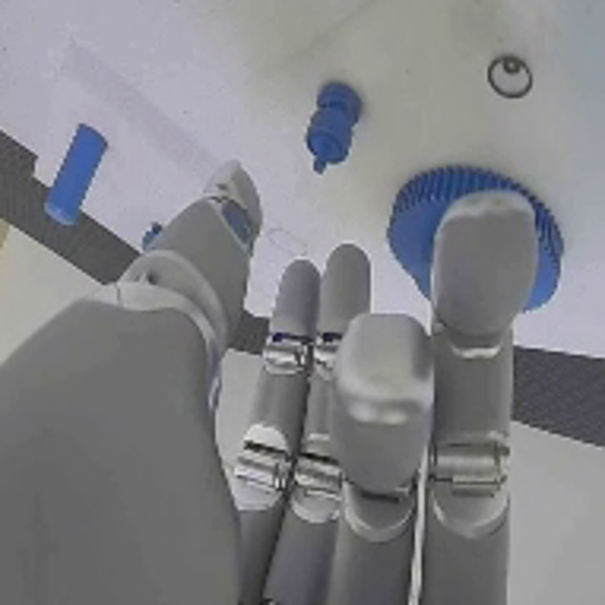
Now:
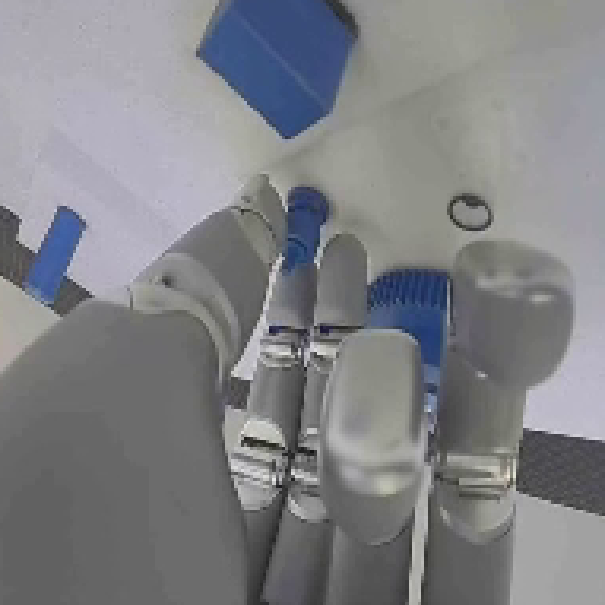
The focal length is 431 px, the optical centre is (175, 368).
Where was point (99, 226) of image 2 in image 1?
[120, 142]
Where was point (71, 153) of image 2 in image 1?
[94, 62]
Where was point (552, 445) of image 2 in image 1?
[581, 368]
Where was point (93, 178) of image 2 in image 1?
[115, 89]
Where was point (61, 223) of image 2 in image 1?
[80, 144]
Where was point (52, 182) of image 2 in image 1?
[72, 97]
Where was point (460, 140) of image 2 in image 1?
[495, 11]
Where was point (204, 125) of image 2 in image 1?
[235, 11]
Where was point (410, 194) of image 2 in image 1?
[444, 75]
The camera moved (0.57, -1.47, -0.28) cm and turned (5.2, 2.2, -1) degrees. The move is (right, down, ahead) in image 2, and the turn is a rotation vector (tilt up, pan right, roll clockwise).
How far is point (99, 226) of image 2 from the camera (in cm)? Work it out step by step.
Same point in image 1: (120, 142)
Lens distortion: too large to triangulate
Depth by eye ≈ 22.0 cm
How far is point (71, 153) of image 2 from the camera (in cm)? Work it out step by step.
Same point in image 1: (94, 62)
Lens distortion: too large to triangulate
Depth by eye ≈ 16.7 cm
